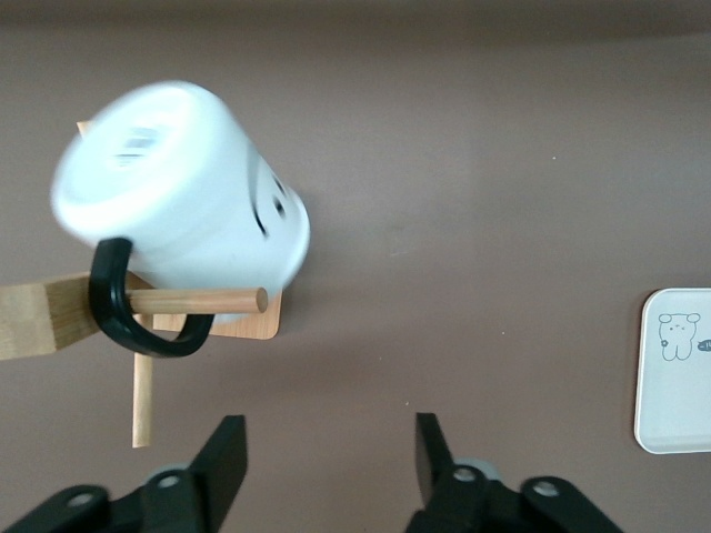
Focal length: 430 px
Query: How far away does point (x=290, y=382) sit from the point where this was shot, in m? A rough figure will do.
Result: I'd estimate 0.50 m.
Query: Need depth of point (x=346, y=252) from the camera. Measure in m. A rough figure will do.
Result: Roughly 0.49 m.
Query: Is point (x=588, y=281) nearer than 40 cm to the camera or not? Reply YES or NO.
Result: NO.
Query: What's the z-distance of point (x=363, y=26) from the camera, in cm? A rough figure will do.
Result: About 48 cm.
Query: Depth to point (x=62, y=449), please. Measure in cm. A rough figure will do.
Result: Looks like 47 cm.
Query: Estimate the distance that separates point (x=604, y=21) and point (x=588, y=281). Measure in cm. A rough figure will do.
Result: Around 31 cm.
